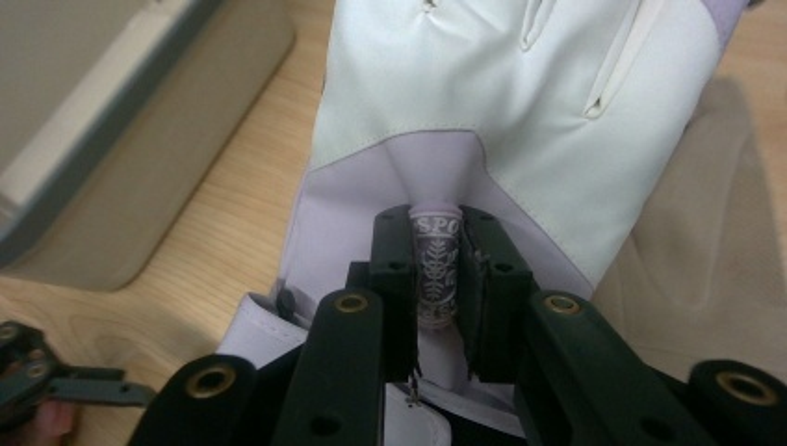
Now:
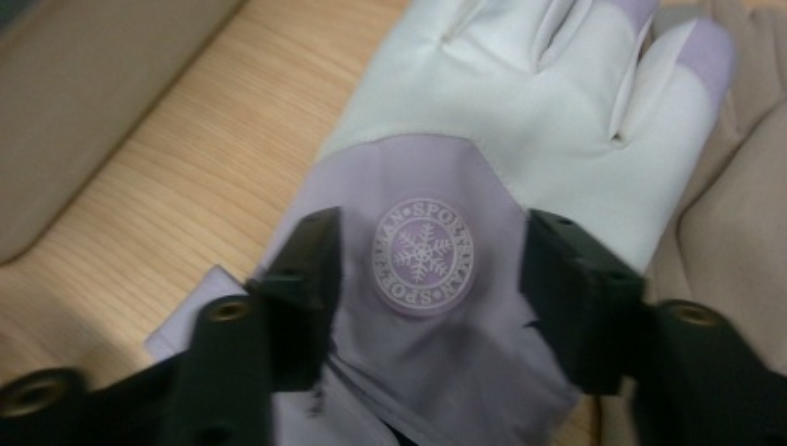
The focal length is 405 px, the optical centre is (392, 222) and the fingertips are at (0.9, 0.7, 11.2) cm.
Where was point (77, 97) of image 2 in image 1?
[171, 156]
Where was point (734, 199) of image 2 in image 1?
[667, 188]
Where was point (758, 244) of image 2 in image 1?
[685, 222]
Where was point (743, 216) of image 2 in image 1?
[674, 202]
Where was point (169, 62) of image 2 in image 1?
[230, 119]
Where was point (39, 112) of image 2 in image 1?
[149, 170]
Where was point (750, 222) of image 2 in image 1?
[679, 206]
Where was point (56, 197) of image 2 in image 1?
[157, 233]
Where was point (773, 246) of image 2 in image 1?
[694, 223]
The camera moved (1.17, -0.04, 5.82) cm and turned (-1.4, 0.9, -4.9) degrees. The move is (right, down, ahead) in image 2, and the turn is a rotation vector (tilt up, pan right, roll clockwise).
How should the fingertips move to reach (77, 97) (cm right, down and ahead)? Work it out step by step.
Match in image 1: (171, 156)
Lens distortion: small
Corrected for the turn = (171, 156) rotated by (1.4, -0.9, 4.9) degrees = (169, 126)
Disparity in x = 169 − 77 = 92 px
Pixels from centre = 169 − 392 = -223 px
Depth = (focal length × move right − pixels from centre × move ahead) / disparity = (405 × 1.17 − (-223) × 5.82) / 92 = (473.85 − (-1297.86)) / 92 = 1771.71 / 92 = 19.3 cm
Right of the camera ≈ -15.2 cm
Down from the camera ≈ -6.0 cm
Offset = (right, down, depth) − fingertips = (-15.2, -6.0, 19.3) − (0.9, 0.7, 11.2) = (-16.1, -6.7, 8.1) cm
If I closed now, would that point be between the fingertips? no
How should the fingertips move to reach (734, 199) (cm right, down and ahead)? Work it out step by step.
Match in image 1: (667, 188)
Lens distortion: small
Corrected for the turn = (667, 188) rotated by (1.4, -0.9, 4.9) degrees = (661, 202)
Disparity in x = 661 − 734 = -73 px
Pixels from centre = 661 − 392 = 269 px
Depth = (focal length × move right − pixels from centre × move ahead) / disparity = (405 × 1.17 − 269 × 5.82) / (-73) = (473.85 − 1565.58) / (-73) = -1091.73 / (-73) = 15.0 cm
Right of the camera ≈ 12.8 cm
Down from the camera ≈ -0.9 cm
Offset = (right, down, depth) − fingertips = (12.8, -0.9, 15.0) − (0.9, 0.7, 11.2) = (11.9, -1.6, 3.8) cm
If I closed now, would that point be between the fingertips? no
